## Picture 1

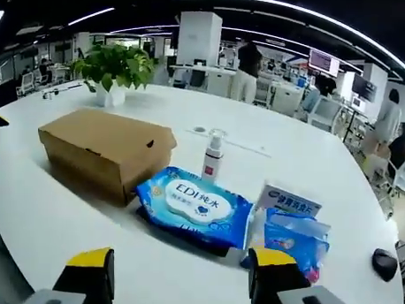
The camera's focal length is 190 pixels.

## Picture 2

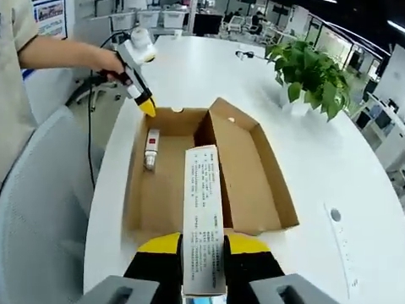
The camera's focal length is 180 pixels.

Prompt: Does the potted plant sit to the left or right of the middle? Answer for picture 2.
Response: Right

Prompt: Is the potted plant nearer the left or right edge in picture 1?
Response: Left

